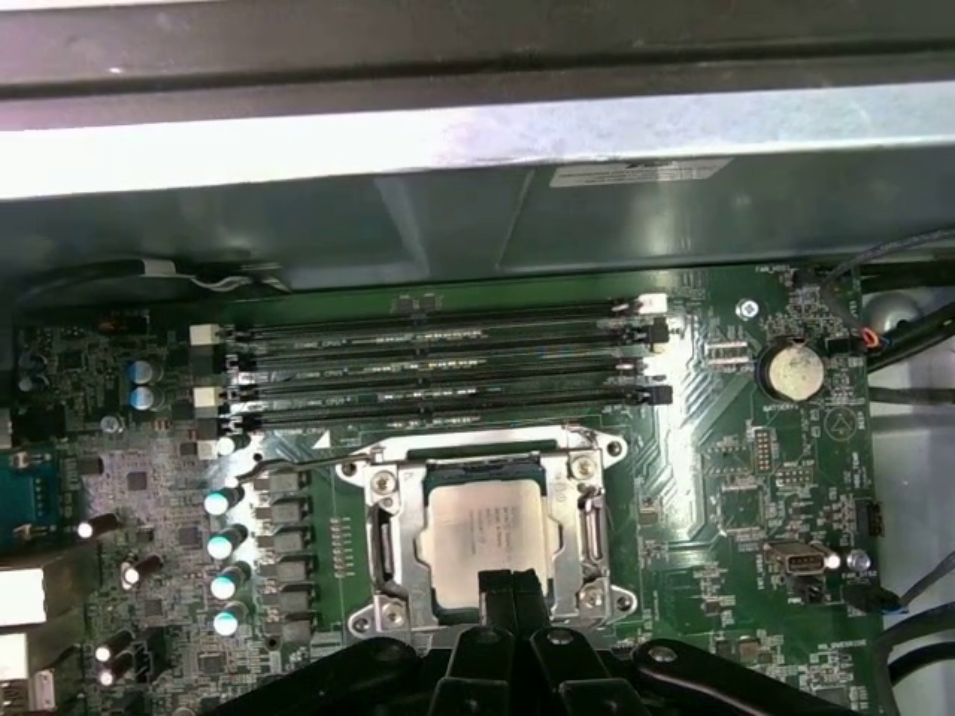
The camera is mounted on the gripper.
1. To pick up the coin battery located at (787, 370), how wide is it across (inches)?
0.9 in
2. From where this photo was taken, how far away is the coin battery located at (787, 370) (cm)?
20.8 cm
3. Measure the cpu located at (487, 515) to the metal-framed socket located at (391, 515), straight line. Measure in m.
0.034 m
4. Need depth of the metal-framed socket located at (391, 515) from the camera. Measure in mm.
207 mm
